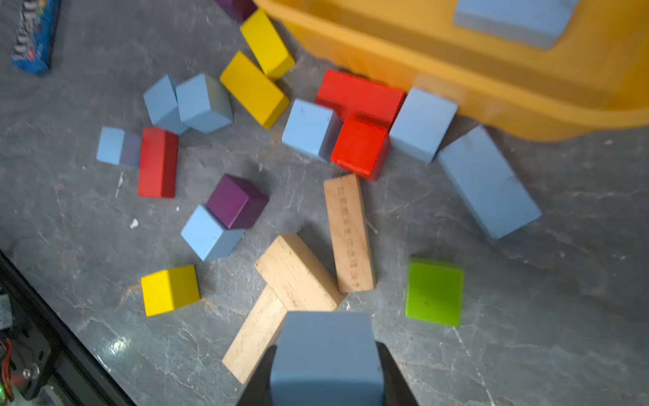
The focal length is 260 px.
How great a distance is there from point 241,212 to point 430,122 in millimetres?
140

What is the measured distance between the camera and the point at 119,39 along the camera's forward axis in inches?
11.25

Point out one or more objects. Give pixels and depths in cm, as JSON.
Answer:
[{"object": "pale blue block", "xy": [325, 340], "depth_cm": 8.2}, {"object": "green block", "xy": [434, 291], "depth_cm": 15.1}]

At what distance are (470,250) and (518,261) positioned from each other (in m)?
0.027

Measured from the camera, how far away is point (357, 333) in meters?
0.085

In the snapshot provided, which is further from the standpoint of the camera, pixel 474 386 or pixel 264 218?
pixel 264 218

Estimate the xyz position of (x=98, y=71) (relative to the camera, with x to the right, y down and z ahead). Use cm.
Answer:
(-25.0, -13.5, 29.3)

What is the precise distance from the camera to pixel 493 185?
6.25 inches

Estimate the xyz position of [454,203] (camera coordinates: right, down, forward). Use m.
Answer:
(0.088, 0.001, 0.178)

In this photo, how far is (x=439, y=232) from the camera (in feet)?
0.589

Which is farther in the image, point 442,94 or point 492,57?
point 492,57

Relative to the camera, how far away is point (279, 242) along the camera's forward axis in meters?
0.181

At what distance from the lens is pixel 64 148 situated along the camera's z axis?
303 mm

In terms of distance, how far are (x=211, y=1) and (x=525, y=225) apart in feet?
1.012

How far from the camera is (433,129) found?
15.7 centimetres

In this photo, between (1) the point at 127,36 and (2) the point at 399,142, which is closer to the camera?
(2) the point at 399,142

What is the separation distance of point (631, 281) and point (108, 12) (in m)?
0.498

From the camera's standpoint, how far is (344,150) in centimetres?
17.2
